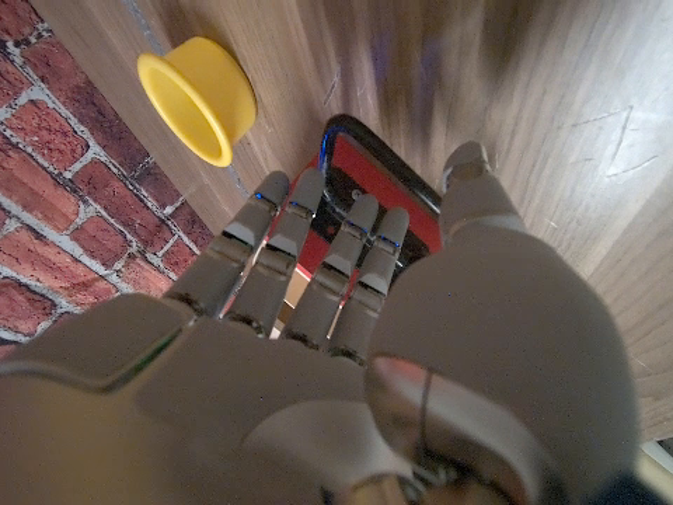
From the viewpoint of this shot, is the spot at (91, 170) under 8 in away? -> nope
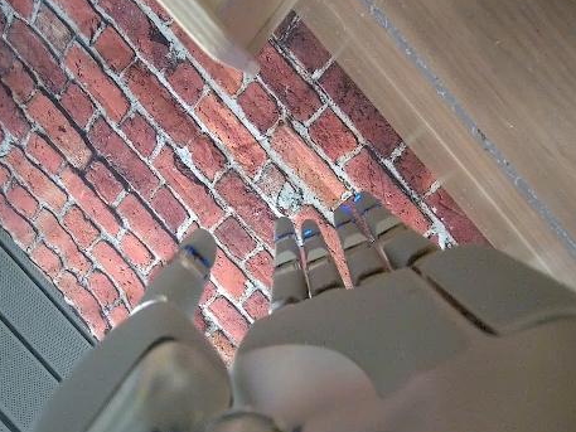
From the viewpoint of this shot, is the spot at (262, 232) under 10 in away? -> nope
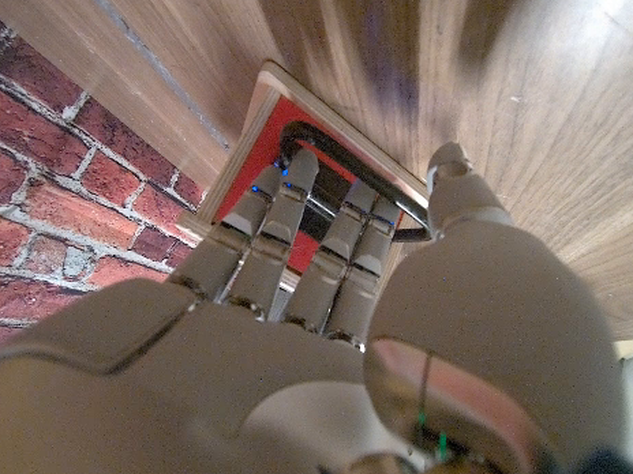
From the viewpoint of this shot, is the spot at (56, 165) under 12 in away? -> nope
